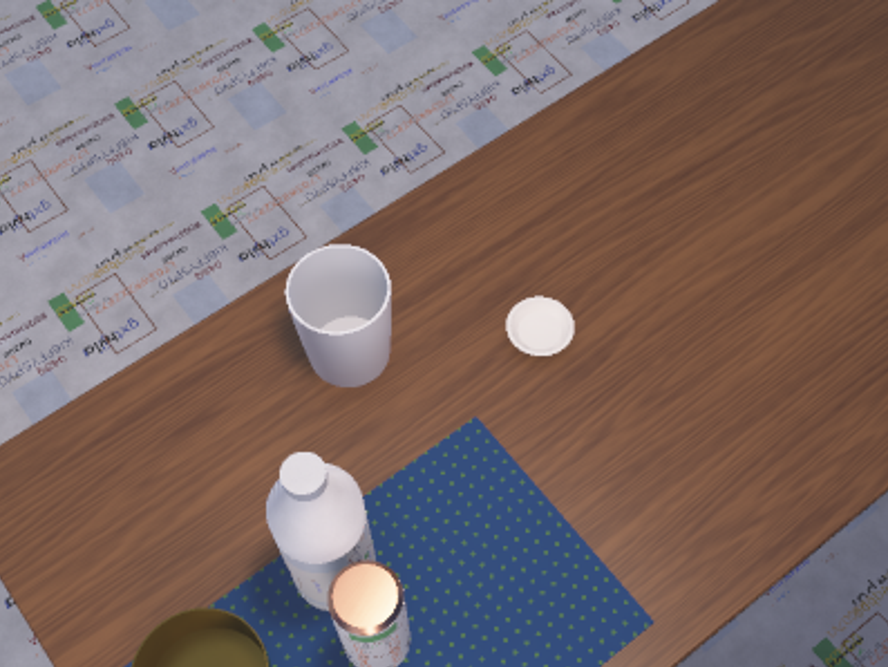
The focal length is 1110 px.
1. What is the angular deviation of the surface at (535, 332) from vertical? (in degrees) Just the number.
89
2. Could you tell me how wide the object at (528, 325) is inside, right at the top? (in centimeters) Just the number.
5.4
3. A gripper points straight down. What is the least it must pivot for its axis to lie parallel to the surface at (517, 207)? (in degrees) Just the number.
90
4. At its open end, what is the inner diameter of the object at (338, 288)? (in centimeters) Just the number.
8.1
